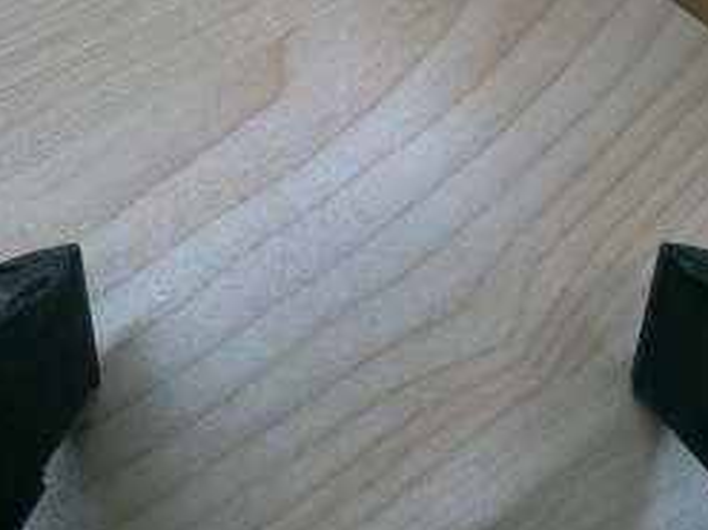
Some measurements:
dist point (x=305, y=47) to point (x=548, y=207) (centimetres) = 5.7
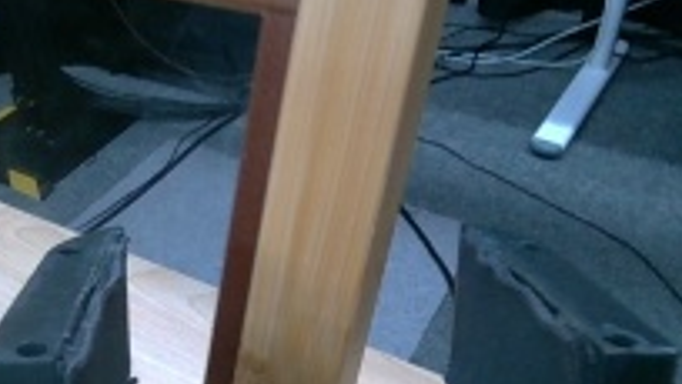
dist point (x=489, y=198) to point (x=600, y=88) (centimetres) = 45.6
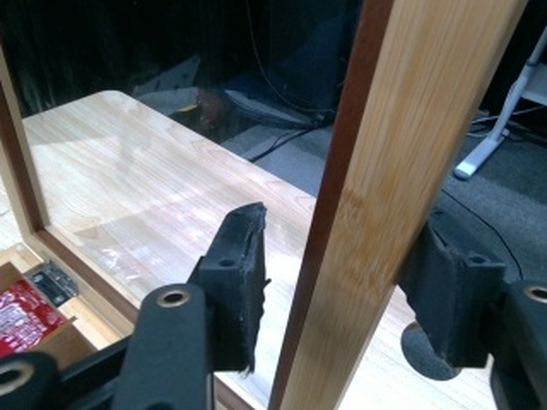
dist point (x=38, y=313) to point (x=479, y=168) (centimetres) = 165.5
